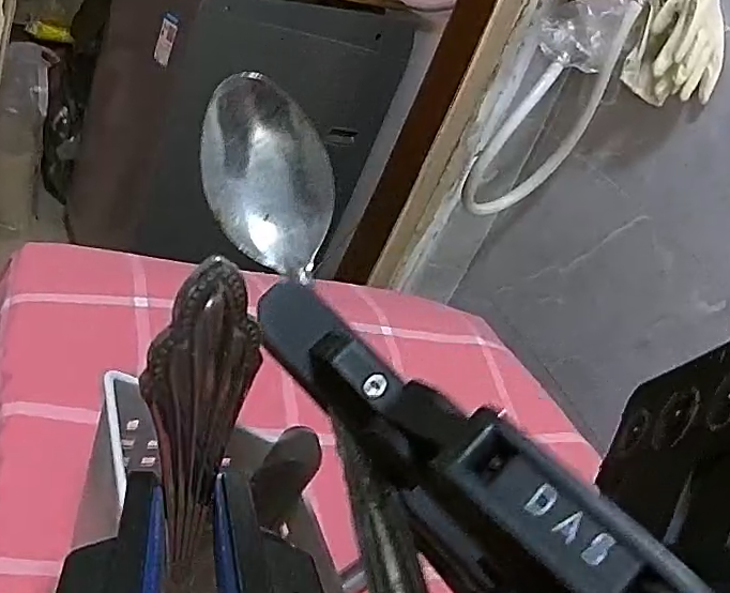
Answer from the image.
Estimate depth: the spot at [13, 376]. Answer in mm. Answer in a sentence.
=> The distance from the camera to the spot at [13, 376] comes out to 369 millimeters.
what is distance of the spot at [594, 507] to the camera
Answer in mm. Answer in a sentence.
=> By my estimate, the spot at [594, 507] is 118 millimeters from the camera.
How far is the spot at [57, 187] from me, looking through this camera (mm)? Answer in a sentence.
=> The spot at [57, 187] appears at a camera distance of 1673 millimeters.
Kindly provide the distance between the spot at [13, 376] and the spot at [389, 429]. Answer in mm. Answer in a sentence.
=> The distance from the spot at [13, 376] to the spot at [389, 429] is 312 millimeters.
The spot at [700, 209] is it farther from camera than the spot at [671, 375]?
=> Yes
